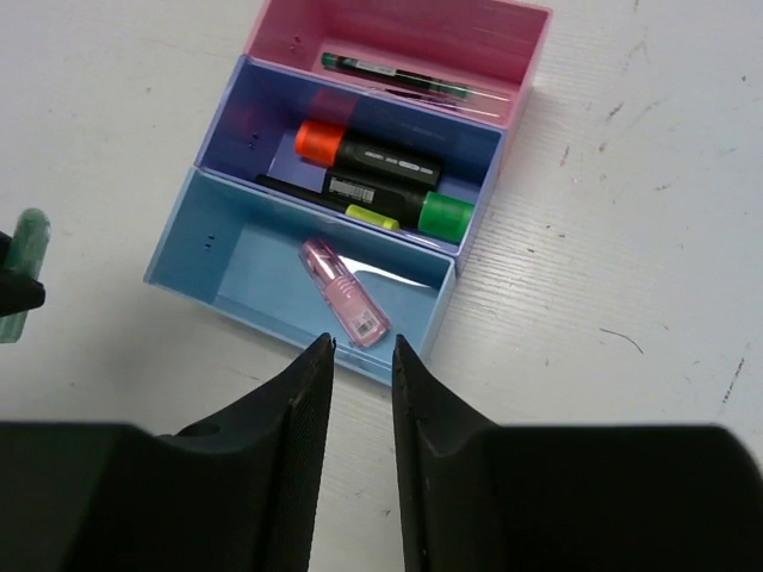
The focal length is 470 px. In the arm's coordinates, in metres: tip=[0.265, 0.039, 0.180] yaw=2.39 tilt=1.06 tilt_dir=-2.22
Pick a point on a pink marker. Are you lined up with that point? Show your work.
Pink marker: pixel (343, 292)
Going straight down, the gripper lands at: (415, 358)
Error right in the image ≈ -0.045 m
Error up in the image ≈ 0.043 m
Image right, in the arm's axes = (cos(yaw), sin(yaw)) = (cos(2.39), sin(2.39)) = (-0.731, 0.683)
Image up, in the arm's axes = (-sin(yaw), cos(yaw)) = (-0.683, -0.731)
Move = error right * image right + error up * image up = -0.045 * (-0.731, 0.683) + 0.043 * (-0.683, -0.731) = (0.004, -0.062) m
New position = tip + move = (0.265, 0.039) + (0.004, -0.062) = (0.269, -0.023) m
Length of the move = sqrt(0.004^2 + (-0.062)^2) = 0.062 m
Lined up (within 0.02 m)? 0.062 >= 0.02, so no
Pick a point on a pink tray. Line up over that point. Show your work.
Pink tray: pixel (394, 29)
Going straight down, the gripper lands at: (415, 358)
Error right in the image ≈ -0.011 m
Error up in the image ≈ 0.223 m
Image right, in the arm's axes = (cos(yaw), sin(yaw)) = (cos(2.39), sin(2.39)) = (-0.731, 0.683)
Image up, in the arm's axes = (-sin(yaw), cos(yaw)) = (-0.683, -0.731)
Move = error right * image right + error up * image up = -0.011 * (-0.731, 0.683) + 0.223 * (-0.683, -0.731) = (-0.144, -0.171) m
New position = tip + move = (0.265, 0.039) + (-0.144, -0.171) = (0.121, -0.132) m
Length of the move = sqrt((-0.144)^2 + (-0.171)^2) = 0.224 m
Lined up before the move (within 0.02 m)? 0.224 >= 0.02, so no
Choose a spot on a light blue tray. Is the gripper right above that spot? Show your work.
Light blue tray: pixel (258, 268)
Going straight down, the gripper lands at: (415, 358)
Error right in the image ≈ -0.112 m
Error up in the image ≈ 0.063 m
Image right, in the arm's axes = (cos(yaw), sin(yaw)) = (cos(2.39), sin(2.39)) = (-0.731, 0.683)
Image up, in the arm's axes = (-sin(yaw), cos(yaw)) = (-0.683, -0.731)
Move = error right * image right + error up * image up = -0.112 * (-0.731, 0.683) + 0.063 * (-0.683, -0.731) = (0.039, -0.123) m
New position = tip + move = (0.265, 0.039) + (0.039, -0.123) = (0.304, -0.084) m
Length of the move = sqrt(0.039^2 + (-0.123)^2) = 0.129 m
Lined up (within 0.02 m)? 0.129 >= 0.02, so no
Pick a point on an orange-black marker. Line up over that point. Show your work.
Orange-black marker: pixel (370, 149)
Going straight down, the gripper lands at: (415, 358)
Error right in the image ≈ -0.028 m
Error up in the image ≈ 0.140 m
Image right, in the arm's axes = (cos(yaw), sin(yaw)) = (cos(2.39), sin(2.39)) = (-0.731, 0.683)
Image up, in the arm's axes = (-sin(yaw), cos(yaw)) = (-0.683, -0.731)
Move = error right * image right + error up * image up = -0.028 * (-0.731, 0.683) + 0.140 * (-0.683, -0.731) = (-0.075, -0.121) m
New position = tip + move = (0.265, 0.039) + (-0.075, -0.121) = (0.190, -0.082) m
Length of the move = sqrt((-0.075)^2 + (-0.121)^2) = 0.142 m
Lined up before the move (within 0.02 m)? 0.142 >= 0.02, so no
